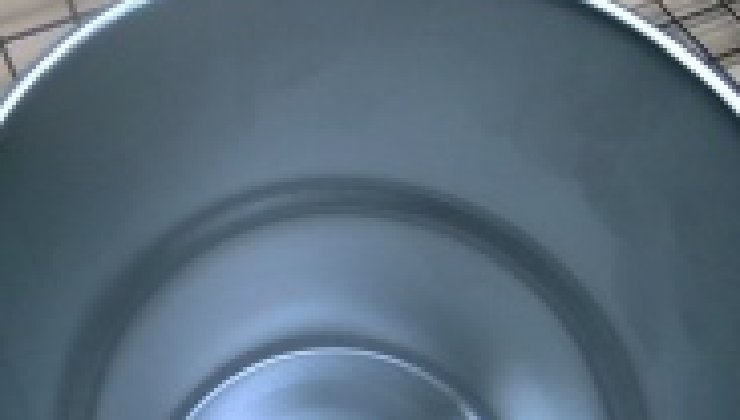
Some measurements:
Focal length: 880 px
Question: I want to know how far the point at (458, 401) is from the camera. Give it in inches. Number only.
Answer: 5.1

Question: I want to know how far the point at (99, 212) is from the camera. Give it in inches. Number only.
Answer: 3.5

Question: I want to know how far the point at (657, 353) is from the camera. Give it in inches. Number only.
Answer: 3.7

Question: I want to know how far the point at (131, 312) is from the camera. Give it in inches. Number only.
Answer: 3.9

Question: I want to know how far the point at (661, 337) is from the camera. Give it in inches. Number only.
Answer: 3.7

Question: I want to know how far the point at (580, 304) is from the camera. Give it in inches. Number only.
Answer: 4.1

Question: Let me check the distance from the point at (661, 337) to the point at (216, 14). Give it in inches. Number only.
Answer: 2.2

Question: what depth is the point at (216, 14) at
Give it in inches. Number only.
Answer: 3.4

